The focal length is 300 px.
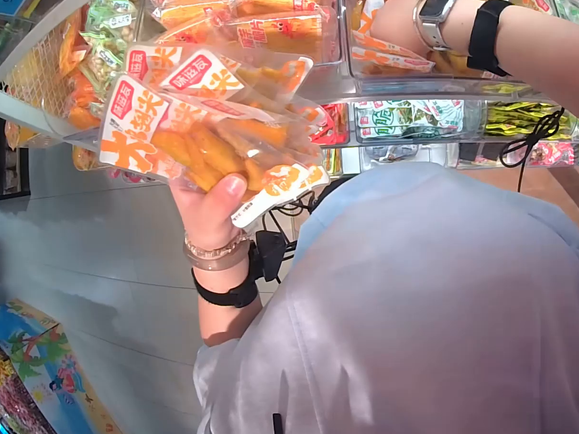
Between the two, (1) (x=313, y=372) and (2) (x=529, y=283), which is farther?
(1) (x=313, y=372)

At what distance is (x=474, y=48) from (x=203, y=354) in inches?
16.28

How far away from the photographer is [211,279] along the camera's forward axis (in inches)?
10.90

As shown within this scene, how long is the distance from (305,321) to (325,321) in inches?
0.73

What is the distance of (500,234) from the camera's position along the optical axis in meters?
0.15

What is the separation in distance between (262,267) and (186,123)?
20.1cm

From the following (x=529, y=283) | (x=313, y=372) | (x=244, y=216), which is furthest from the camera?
(x=244, y=216)

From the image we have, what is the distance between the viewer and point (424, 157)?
849 mm

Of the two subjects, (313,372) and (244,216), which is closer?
(313,372)

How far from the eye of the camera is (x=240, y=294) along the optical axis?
0.30 metres

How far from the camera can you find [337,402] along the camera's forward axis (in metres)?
0.16

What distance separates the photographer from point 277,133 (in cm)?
17.9

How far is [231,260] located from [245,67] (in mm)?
165

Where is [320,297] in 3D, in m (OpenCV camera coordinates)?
(0.021, 0.057, 0.204)

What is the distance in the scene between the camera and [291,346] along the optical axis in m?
0.20

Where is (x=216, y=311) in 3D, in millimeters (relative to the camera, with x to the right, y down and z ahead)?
(-86, 106, 316)

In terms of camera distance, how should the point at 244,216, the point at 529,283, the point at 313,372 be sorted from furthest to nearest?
1. the point at 244,216
2. the point at 313,372
3. the point at 529,283

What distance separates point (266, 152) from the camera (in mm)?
181

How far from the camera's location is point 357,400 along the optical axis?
152 mm

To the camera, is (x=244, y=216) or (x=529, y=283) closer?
(x=529, y=283)

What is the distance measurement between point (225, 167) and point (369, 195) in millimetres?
195

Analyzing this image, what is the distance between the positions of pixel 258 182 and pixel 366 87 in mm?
249

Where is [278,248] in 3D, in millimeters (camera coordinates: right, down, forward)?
(-13, 33, 317)
